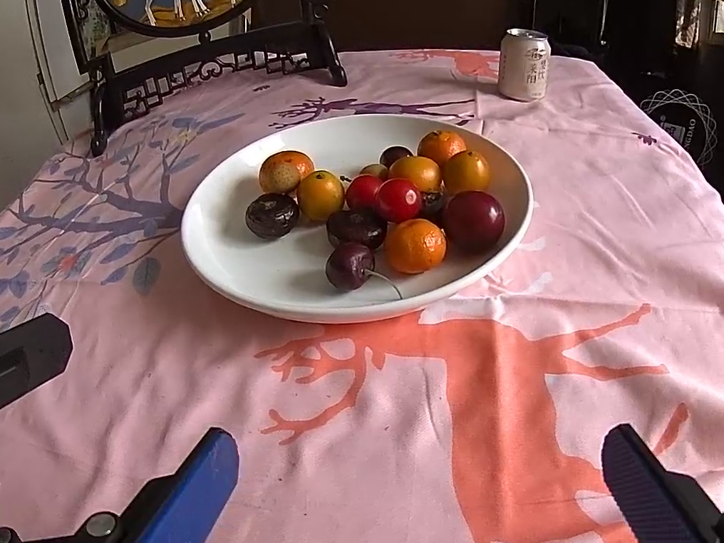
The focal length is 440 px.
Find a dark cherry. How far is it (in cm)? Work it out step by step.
Pixel: (349, 266)
Opposite edges: (331, 283), (368, 245)
Span in pixels = sqrt((368 - 331)^2 + (283 - 245)^2) = 53 px
True span ≈ 3.1 cm
Distance from the camera = focal length * true span / span in pixels = 440 * 3.1 / 53 = 25.7 cm
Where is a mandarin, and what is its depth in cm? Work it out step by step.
Pixel: (415, 245)
Opposite edges: (384, 252), (446, 241)
Span in pixels = sqrt((446 - 384)^2 + (252 - 241)^2) = 63 px
True span ≈ 3.8 cm
Distance from the camera = focal length * true span / span in pixels = 440 * 3.8 / 63 = 26.5 cm
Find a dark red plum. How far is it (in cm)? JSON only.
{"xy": [474, 219], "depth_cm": 26.9}
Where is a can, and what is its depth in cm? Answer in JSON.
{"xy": [524, 63], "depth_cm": 47.6}
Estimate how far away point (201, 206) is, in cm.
29.9
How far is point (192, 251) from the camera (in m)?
0.25
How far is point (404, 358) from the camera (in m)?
0.24
